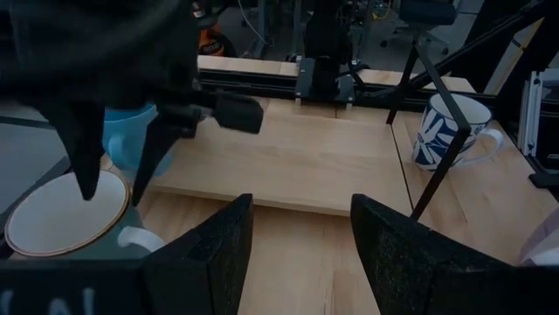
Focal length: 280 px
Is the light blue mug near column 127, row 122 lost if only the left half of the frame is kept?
No.
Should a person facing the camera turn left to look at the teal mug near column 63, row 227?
No.
